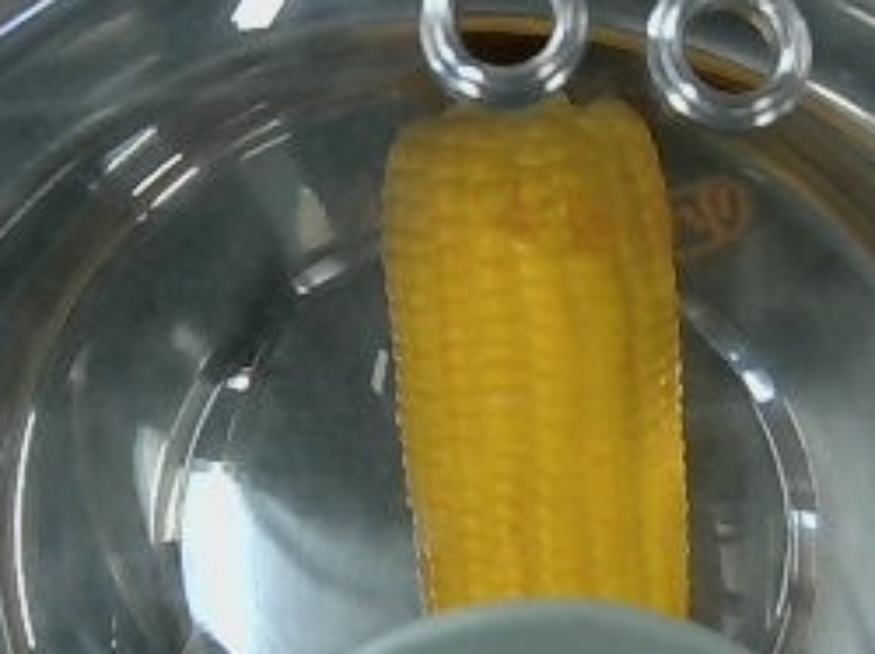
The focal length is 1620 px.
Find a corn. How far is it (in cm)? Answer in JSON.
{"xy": [526, 222], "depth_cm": 26.7}
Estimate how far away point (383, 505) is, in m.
0.318
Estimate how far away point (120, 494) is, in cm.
30.8
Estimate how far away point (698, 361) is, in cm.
32.2
